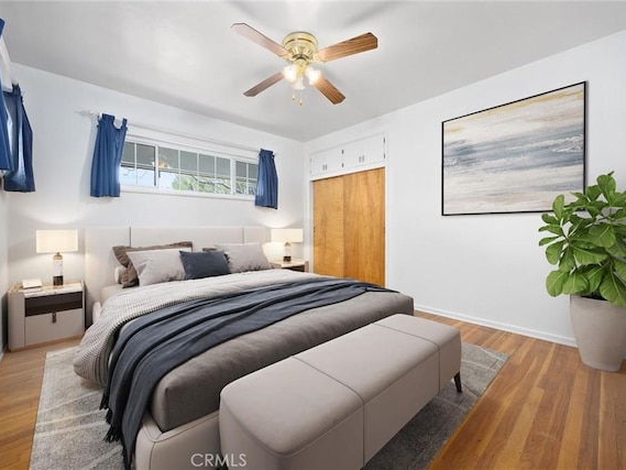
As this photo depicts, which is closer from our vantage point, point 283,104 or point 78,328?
point 78,328

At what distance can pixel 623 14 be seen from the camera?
223 centimetres

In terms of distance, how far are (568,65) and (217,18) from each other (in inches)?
124

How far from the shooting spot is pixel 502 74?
3.04m

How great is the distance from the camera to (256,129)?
4.64 metres

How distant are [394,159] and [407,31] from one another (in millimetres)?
1807

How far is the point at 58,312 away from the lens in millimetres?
2688

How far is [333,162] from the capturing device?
4.87 meters

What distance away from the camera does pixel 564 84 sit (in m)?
2.69

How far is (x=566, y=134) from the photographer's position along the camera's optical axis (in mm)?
2679

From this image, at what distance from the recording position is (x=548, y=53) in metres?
2.70

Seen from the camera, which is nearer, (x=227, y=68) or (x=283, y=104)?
(x=227, y=68)

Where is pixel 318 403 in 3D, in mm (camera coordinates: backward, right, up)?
(-1066, 20, -628)

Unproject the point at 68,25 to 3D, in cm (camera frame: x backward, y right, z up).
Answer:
(-228, -197, 169)

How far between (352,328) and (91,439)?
5.08 feet

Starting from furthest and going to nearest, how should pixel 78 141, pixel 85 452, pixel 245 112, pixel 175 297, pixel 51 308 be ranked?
1. pixel 245 112
2. pixel 78 141
3. pixel 51 308
4. pixel 175 297
5. pixel 85 452

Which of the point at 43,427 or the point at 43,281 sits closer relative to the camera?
the point at 43,427

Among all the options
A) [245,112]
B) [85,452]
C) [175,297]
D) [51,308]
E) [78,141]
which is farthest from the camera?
[245,112]

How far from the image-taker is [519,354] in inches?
98.4

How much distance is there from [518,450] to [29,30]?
14.6 ft

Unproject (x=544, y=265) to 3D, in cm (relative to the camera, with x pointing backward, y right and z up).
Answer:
(-281, 225, -30)

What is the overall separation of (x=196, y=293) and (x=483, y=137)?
3.31m

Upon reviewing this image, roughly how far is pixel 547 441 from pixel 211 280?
2654mm
